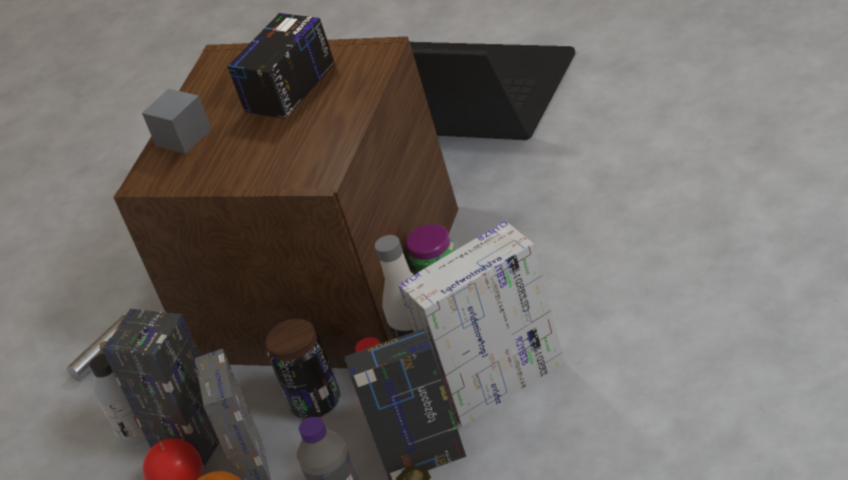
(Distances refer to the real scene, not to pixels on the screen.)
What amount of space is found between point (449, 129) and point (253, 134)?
1.516ft

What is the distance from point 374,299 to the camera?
85.54 inches

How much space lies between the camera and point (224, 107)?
2262 mm

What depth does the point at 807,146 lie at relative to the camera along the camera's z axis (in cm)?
238.4

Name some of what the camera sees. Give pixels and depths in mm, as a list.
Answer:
- bottle (115, 403): 2199 mm

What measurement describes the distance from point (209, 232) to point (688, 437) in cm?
63.7

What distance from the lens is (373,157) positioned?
216.9cm

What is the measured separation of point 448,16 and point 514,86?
27.6 cm

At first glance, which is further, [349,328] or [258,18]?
[258,18]

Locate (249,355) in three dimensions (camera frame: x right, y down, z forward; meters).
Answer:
(-0.231, 0.153, 2.301)

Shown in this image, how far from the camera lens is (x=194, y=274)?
2.221 m

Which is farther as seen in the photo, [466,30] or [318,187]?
[466,30]

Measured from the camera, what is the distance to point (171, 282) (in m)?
2.244

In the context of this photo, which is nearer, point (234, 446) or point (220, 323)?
point (234, 446)

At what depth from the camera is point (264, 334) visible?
2263 mm

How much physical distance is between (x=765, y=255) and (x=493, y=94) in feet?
1.532

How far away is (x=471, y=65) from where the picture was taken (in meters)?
2.411

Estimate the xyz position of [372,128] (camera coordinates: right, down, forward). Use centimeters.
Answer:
(-6.4, -13.9, 216.5)
